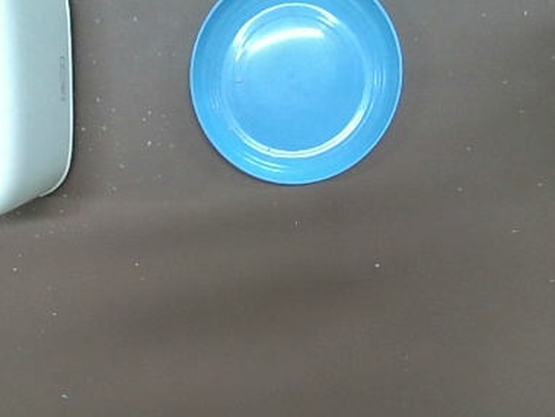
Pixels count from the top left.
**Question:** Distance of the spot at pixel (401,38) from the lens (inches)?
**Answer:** 22.3

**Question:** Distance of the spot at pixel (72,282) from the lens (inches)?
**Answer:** 23.1

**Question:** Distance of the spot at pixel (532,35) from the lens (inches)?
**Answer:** 22.7

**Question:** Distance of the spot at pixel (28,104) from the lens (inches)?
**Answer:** 16.4

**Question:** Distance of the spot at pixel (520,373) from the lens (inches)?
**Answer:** 25.7

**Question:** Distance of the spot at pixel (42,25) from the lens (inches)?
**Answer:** 17.7

